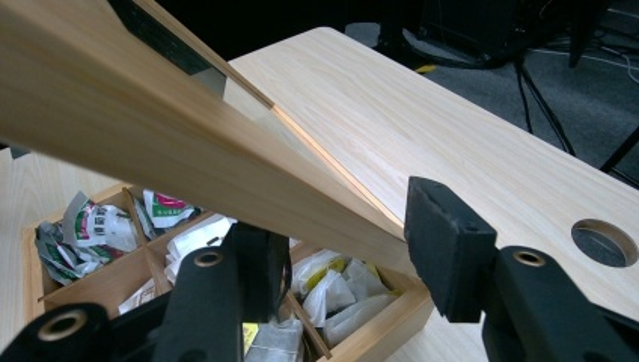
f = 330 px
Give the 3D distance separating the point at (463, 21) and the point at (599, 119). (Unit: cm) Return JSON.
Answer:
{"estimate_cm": 71.6}
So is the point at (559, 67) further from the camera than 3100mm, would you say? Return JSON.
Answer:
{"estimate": false}
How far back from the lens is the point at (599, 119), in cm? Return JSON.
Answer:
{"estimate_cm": 131.1}
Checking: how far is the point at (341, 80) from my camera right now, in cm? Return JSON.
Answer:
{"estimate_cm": 49.9}
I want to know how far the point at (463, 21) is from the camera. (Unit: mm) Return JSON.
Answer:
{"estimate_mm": 1549}
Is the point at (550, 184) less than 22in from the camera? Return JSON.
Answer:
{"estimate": true}
